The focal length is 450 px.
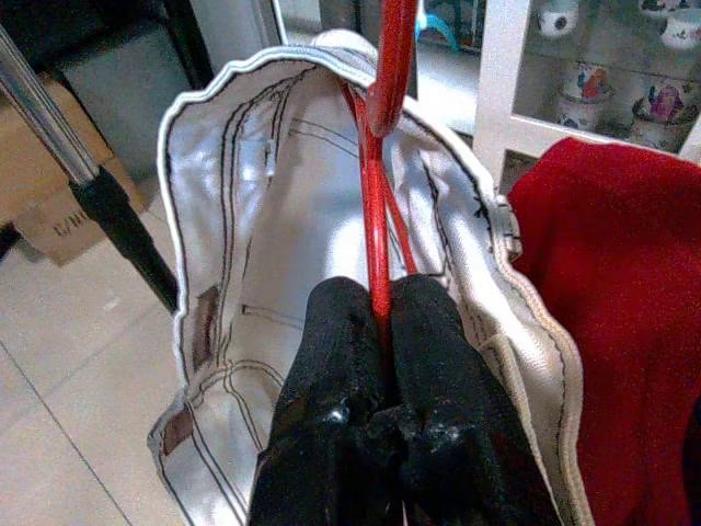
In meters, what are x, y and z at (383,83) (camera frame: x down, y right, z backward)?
(-0.031, 0.005, -0.077)

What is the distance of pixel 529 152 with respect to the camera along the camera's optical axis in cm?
70.9

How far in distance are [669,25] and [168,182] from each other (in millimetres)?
687

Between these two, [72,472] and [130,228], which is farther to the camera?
[72,472]

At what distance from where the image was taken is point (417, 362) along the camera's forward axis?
0.068 m

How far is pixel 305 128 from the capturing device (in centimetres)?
15.6

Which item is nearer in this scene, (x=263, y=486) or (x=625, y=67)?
(x=263, y=486)

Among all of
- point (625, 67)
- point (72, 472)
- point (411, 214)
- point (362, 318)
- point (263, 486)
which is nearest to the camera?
point (263, 486)

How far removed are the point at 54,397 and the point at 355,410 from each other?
4.001ft

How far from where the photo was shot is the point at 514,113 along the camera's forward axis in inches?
27.28

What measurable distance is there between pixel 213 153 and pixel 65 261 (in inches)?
54.37

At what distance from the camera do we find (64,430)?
96.2cm

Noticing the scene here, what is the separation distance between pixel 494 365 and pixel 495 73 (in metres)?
0.669

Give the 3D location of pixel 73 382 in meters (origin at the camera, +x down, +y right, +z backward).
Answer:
(0.288, -0.658, -1.034)

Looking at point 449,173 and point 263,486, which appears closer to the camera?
point 263,486

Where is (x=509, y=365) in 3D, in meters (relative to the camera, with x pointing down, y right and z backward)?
(0.022, 0.032, -0.091)

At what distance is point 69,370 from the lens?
3.462 feet

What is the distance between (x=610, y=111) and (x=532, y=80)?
0.553ft

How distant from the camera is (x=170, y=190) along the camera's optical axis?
0.512 ft

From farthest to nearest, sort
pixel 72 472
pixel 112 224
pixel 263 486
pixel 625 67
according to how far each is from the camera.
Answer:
pixel 72 472, pixel 625 67, pixel 112 224, pixel 263 486

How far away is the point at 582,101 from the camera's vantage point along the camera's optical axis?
0.754m

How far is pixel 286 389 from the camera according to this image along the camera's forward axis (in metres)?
0.067

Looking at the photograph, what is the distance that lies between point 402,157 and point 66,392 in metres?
1.179
